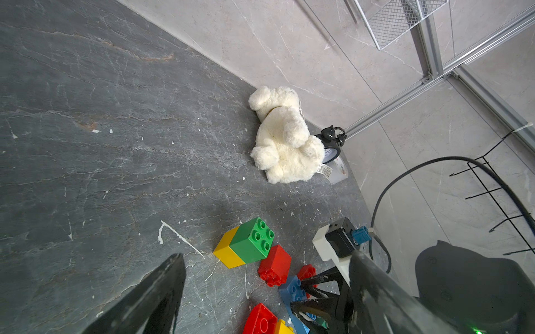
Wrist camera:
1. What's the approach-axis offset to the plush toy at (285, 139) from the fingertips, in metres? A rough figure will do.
~0.25 metres
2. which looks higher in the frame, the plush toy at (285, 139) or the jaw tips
the plush toy at (285, 139)
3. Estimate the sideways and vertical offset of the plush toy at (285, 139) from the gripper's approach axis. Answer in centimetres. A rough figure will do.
right 3 centimetres, down 3 centimetres
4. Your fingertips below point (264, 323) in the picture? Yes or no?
no
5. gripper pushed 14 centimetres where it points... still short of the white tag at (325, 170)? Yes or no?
yes
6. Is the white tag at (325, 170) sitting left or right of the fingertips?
right
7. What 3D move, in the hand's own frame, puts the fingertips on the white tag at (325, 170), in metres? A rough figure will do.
right 0.13 metres, down 0.12 metres, forward 0.29 metres
